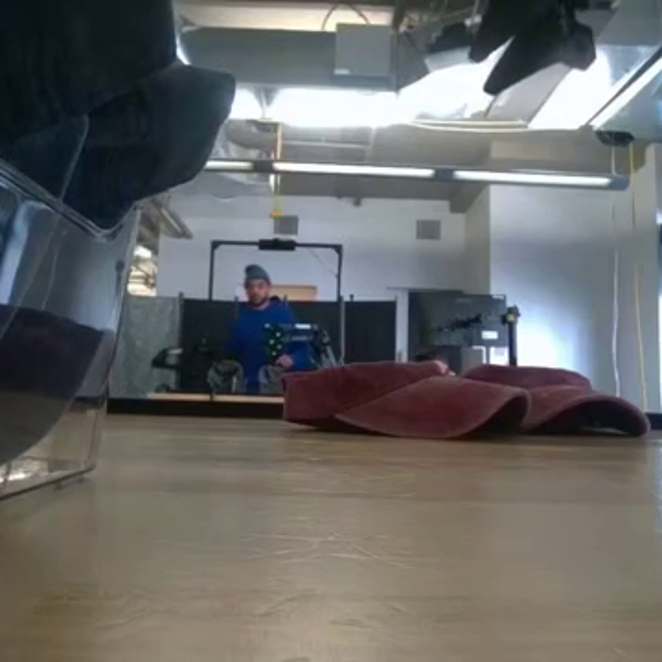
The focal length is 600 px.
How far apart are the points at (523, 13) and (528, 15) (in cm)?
0.7
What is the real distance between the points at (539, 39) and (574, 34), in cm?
5.3
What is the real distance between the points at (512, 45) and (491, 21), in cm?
6.0
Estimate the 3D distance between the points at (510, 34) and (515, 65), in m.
0.050
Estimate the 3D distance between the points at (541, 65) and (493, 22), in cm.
7.0
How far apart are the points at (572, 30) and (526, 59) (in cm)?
6.6
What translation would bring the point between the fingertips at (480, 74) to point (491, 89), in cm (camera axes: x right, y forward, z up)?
1.3, 1.6, -0.5
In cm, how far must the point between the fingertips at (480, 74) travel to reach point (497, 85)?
2.3
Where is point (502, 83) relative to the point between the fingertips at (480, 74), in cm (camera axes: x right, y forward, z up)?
2.1, 1.3, -0.2
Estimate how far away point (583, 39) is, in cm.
49.4
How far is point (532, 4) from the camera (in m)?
0.421
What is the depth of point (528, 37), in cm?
48.6
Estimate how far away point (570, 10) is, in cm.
47.2
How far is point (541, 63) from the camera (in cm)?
48.2
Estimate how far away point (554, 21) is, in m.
0.482
